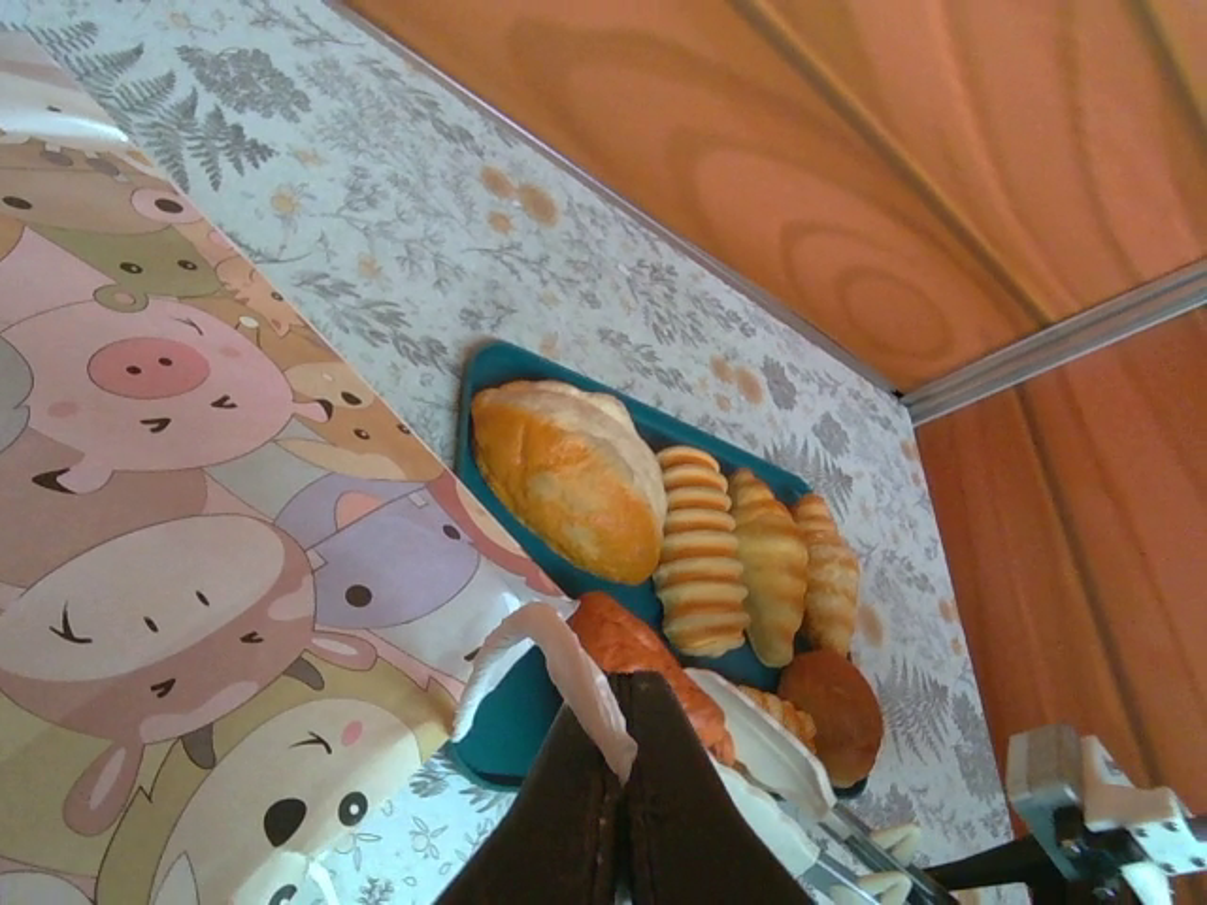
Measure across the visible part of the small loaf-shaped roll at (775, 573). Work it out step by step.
True span ≈ 13.3 cm
Edge pixels: (764, 484), (786, 662)
Span in the image = sqrt((786 - 764)^2 + (662 - 484)^2) = 179 px
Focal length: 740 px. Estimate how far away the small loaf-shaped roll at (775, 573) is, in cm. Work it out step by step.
Distance from the camera = focal length * true span / span in the image = 740 * 13.3 / 179 = 55.0 cm
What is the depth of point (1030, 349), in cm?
90.5
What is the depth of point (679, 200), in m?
0.724
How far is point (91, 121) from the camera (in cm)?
23.5
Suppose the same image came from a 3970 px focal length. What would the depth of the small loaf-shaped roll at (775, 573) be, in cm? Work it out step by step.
Distance from the camera = focal length * true span / span in the image = 3970 * 13.3 / 179 = 295.0 cm
